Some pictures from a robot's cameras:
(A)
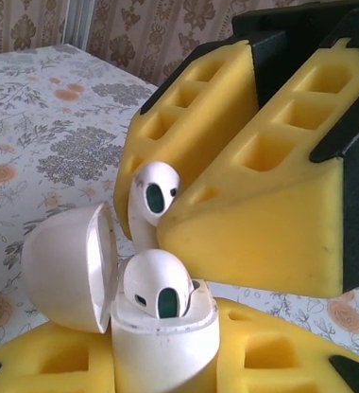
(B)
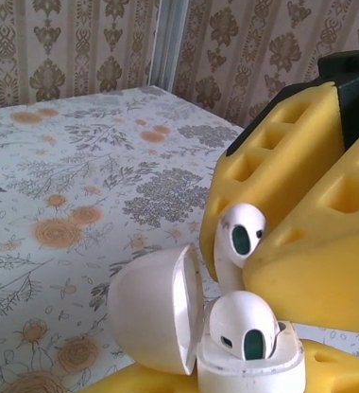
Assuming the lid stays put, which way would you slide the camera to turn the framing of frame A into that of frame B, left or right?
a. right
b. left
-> b
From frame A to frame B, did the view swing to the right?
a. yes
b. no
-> b
